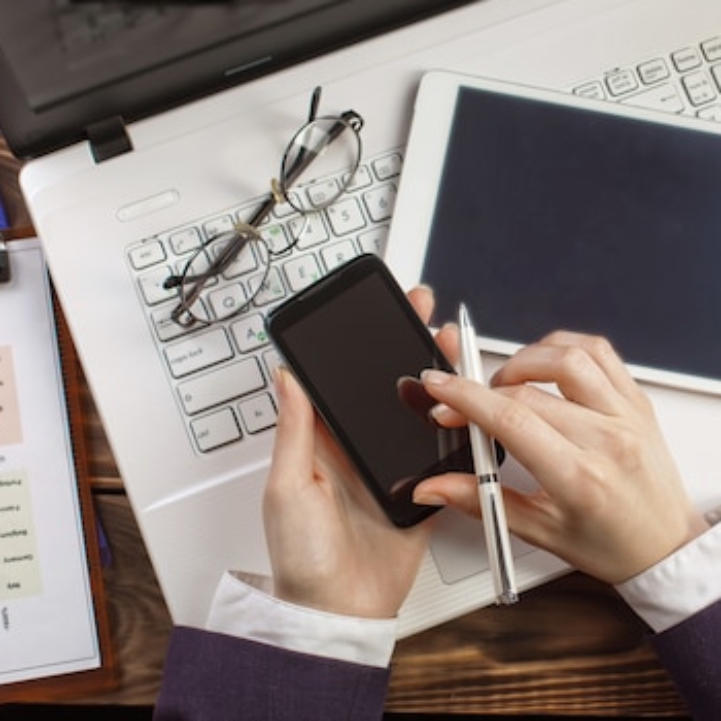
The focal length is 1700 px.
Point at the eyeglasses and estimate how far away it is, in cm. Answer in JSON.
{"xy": [264, 239], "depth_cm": 82.4}
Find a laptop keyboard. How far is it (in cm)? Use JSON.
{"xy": [367, 209], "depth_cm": 83.3}
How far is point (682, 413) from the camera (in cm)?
82.2
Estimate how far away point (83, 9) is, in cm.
76.6
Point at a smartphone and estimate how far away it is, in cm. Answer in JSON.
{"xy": [371, 380], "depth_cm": 78.7}
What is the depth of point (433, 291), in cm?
81.9
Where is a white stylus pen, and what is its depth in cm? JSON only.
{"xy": [489, 478], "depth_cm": 74.6}
